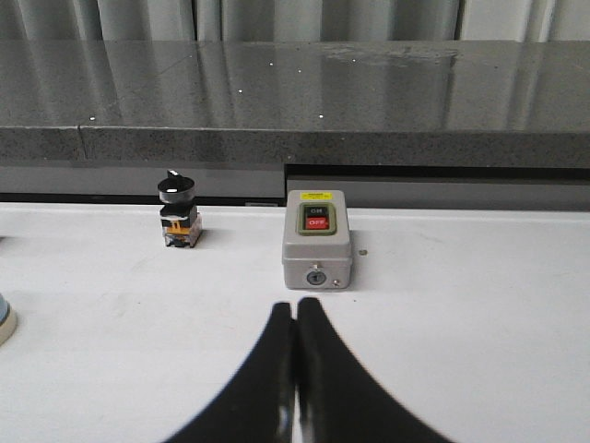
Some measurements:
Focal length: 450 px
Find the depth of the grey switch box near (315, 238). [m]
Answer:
0.379
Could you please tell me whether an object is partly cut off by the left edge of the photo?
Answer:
Yes, there is.
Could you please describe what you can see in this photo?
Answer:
A pale work surface holds a few objects, including a switch box and a small black, orange and silver item with a rounded top. Dark, pointed gripper fingers reach in from the bottom edge, and part of a round object shows at the left edge. Behind the work surface there is a dark, shiny, stone-like surface.
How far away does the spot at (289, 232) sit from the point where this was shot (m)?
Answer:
0.390
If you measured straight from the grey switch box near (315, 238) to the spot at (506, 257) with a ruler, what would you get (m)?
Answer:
0.196
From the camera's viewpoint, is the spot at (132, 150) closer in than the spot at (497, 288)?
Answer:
Nope.
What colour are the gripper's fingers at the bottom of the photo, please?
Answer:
Black or very dark grey
